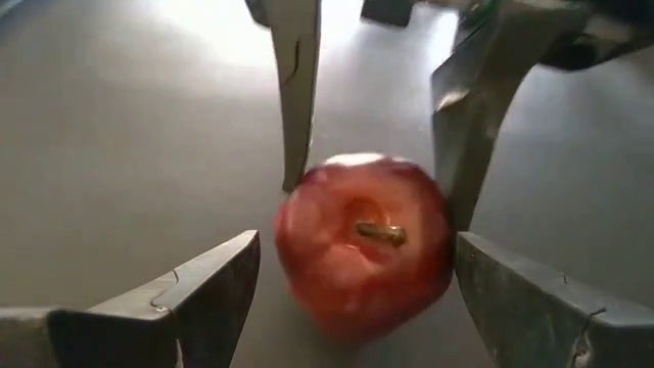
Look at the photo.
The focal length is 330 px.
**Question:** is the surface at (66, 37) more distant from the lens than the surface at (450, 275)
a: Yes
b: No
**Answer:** a: Yes

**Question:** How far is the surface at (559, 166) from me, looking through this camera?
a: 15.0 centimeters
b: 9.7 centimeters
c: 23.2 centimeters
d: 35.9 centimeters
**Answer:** c: 23.2 centimeters

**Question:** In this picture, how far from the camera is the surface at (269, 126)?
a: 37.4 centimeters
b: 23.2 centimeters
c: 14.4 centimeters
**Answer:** b: 23.2 centimeters

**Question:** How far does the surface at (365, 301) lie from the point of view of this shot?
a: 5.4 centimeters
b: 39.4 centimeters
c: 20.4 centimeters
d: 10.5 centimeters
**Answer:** d: 10.5 centimeters

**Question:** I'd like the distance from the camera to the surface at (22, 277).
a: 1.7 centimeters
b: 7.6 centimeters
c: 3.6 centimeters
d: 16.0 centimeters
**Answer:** d: 16.0 centimeters

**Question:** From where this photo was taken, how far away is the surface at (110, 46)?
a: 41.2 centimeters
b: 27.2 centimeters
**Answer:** b: 27.2 centimeters

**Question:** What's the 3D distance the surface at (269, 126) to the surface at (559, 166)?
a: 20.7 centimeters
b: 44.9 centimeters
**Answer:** a: 20.7 centimeters

